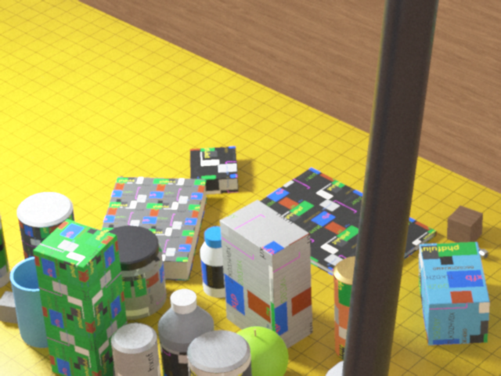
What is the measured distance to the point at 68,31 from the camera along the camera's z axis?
2733 millimetres

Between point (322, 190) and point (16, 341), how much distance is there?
499 mm

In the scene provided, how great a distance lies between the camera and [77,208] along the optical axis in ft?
7.630

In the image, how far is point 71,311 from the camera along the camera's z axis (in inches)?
77.10

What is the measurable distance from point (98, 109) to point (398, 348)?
0.720 meters

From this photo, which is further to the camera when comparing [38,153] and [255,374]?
[38,153]

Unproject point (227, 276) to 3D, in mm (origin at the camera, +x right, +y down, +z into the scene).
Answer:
(-29, 113, 2066)

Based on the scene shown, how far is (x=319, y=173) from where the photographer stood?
2.353 meters

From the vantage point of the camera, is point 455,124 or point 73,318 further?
point 455,124

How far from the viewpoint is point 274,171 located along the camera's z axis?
7.799 ft

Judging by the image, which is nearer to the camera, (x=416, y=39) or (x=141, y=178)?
(x=416, y=39)

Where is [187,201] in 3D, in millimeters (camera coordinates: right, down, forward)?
(-88, 19, 2271)

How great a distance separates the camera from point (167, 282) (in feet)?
7.157

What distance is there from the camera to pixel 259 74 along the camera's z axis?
3892 mm

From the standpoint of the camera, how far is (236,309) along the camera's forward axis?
6.838ft

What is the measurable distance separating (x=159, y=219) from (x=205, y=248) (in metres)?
0.143

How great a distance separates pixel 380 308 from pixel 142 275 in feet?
1.685
